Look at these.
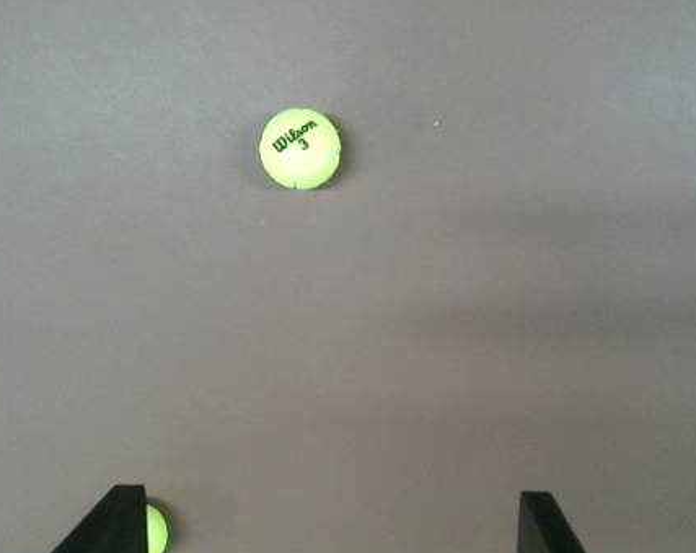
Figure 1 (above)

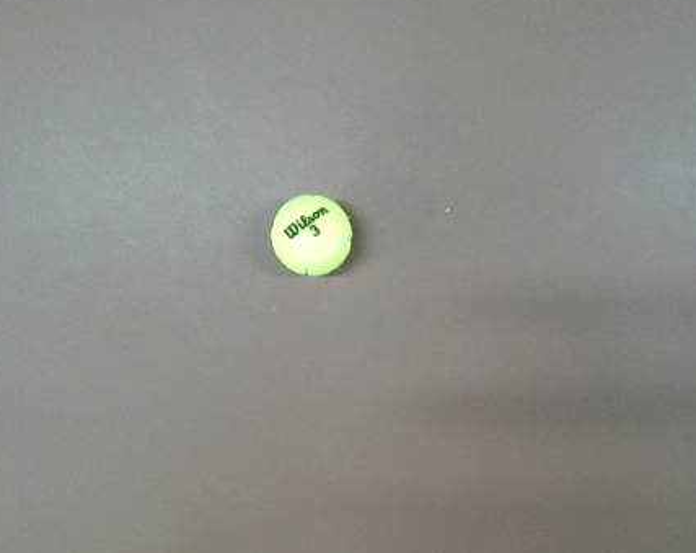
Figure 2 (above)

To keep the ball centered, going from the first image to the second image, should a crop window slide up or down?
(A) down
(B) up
A

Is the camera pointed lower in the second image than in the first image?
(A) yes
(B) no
B

